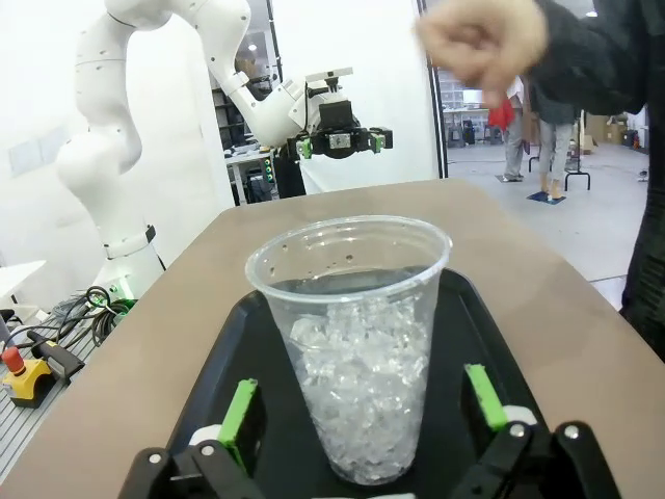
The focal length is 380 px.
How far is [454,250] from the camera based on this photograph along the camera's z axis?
0.491m

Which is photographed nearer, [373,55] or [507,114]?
[373,55]

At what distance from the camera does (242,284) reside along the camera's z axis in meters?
0.489

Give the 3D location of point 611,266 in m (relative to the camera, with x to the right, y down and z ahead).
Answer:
(1.847, 0.036, 1.976)

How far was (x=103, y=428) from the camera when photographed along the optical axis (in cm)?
26.7

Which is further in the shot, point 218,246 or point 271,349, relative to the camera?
point 218,246

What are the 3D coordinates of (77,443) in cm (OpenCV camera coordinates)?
(-22.9, 16.4, 24.9)

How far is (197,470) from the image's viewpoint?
9.1 cm

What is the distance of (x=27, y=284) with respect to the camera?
189.2cm

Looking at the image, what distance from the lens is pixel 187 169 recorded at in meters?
1.594

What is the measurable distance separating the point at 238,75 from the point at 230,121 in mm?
3822

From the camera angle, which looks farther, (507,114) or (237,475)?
(507,114)

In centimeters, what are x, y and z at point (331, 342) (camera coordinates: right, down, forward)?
(0.0, 3.3, 14.7)

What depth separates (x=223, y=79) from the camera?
609 mm

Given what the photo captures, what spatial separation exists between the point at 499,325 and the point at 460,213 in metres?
0.322

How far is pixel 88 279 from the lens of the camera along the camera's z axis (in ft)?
6.241

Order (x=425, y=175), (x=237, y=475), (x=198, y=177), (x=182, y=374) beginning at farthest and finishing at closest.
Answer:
(x=425, y=175) → (x=198, y=177) → (x=182, y=374) → (x=237, y=475)

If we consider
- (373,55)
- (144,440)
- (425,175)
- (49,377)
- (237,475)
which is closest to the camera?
(237,475)

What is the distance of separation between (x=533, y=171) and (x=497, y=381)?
4.814m

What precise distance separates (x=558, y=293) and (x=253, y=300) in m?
0.351

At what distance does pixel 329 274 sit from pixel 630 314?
15.62 inches

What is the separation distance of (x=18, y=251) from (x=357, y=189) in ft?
7.596

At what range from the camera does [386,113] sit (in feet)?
6.798
